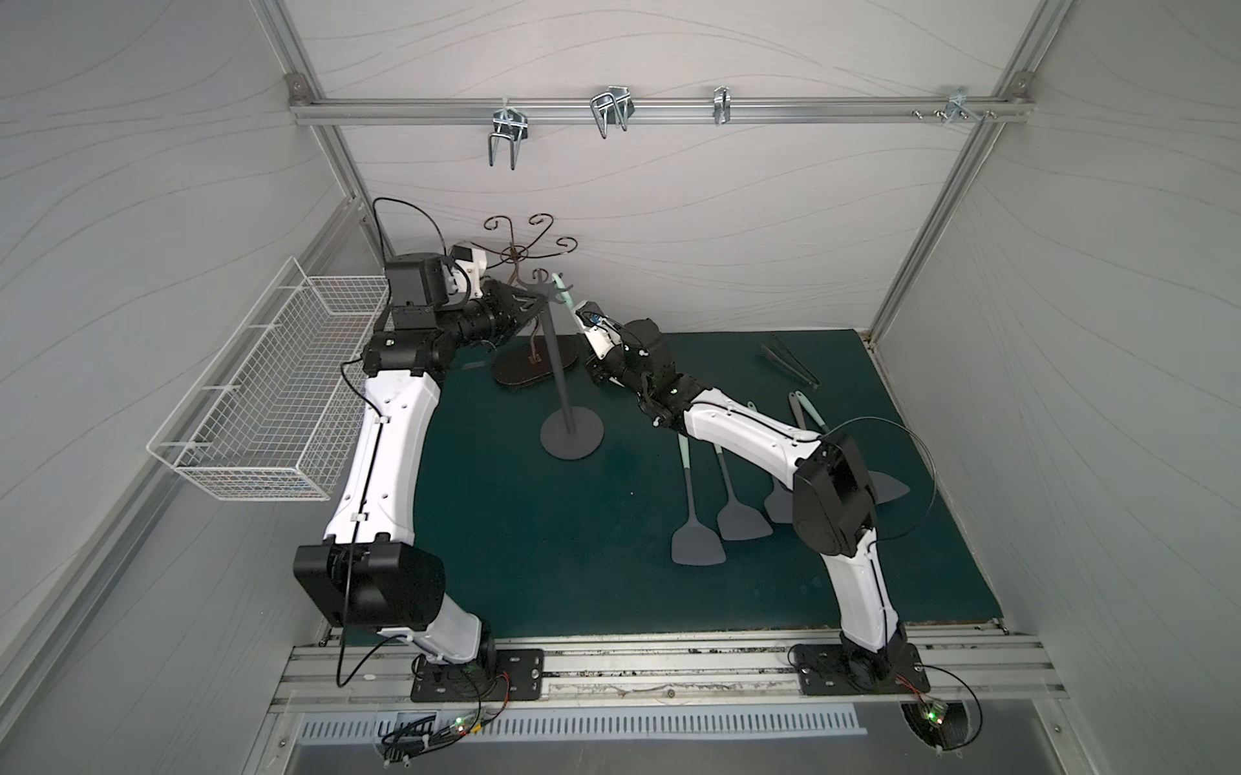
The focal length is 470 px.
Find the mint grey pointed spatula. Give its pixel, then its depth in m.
(801, 398), 1.112 m
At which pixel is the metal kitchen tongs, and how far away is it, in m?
(815, 382), 1.143 m
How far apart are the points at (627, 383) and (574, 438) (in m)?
0.349
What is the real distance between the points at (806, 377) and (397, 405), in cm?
94.2
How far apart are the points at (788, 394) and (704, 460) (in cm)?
27.7
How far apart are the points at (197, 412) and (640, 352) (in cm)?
56.4
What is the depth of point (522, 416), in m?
1.059
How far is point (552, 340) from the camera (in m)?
0.815
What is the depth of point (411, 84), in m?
0.802
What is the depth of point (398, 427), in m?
0.471
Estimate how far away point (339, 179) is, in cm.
90.8
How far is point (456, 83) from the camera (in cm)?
80.2
